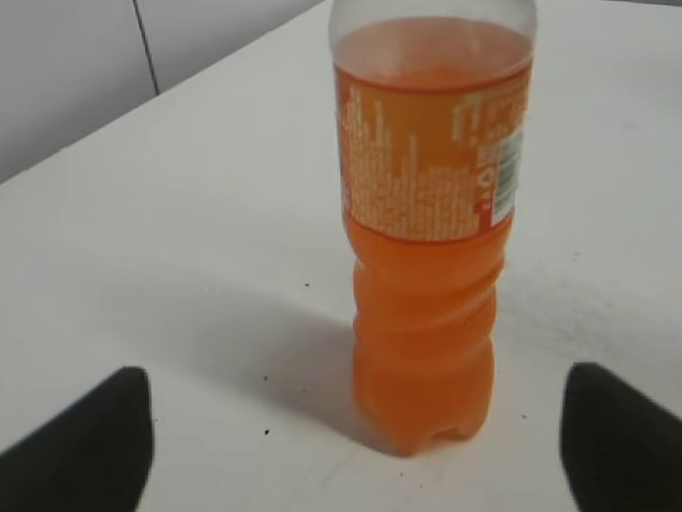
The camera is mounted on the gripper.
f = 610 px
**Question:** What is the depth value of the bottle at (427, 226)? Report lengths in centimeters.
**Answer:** Around 20.0 centimeters.

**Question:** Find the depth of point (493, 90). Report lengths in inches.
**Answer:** Around 6.8 inches.

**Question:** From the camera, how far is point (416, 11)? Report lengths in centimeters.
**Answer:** Around 17.1 centimeters.

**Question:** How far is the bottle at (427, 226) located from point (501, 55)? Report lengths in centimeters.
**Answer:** Around 5.8 centimeters.

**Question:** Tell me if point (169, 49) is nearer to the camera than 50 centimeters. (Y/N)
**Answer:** N.

